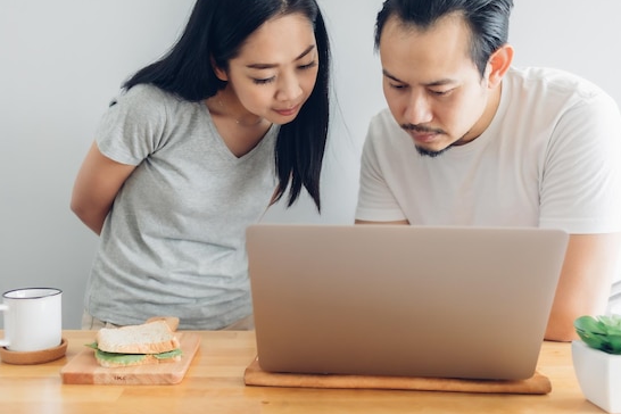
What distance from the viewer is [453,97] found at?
1373 millimetres

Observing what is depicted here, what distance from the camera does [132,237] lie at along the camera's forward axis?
1.56 metres

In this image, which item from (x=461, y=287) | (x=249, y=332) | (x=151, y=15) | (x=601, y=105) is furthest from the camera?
(x=151, y=15)

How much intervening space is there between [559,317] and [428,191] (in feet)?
1.63

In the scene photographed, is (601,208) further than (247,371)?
Yes

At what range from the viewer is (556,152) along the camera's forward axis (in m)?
1.41

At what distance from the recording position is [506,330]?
85 cm

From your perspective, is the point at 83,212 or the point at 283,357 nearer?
the point at 283,357

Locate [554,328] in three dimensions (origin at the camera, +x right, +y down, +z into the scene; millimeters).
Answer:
(416, 207, 1167)

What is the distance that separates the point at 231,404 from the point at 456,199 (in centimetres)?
88

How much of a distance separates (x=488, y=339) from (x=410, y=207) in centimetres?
78

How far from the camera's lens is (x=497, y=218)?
1507 mm

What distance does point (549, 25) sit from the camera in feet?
6.21

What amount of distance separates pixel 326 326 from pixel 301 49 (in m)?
0.75

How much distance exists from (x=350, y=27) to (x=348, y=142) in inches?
12.5

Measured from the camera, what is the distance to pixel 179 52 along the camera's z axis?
1480 millimetres

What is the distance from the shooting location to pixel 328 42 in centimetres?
158

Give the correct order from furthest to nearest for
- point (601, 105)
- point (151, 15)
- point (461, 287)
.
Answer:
point (151, 15) > point (601, 105) > point (461, 287)

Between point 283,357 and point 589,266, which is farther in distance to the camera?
point 589,266

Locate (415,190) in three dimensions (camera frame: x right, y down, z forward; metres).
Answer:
(0.25, -0.04, 1.60)

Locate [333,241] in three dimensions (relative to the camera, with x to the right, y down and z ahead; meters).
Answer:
(0.03, 0.04, 0.81)

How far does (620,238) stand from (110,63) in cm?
135

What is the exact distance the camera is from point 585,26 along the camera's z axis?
6.24 feet
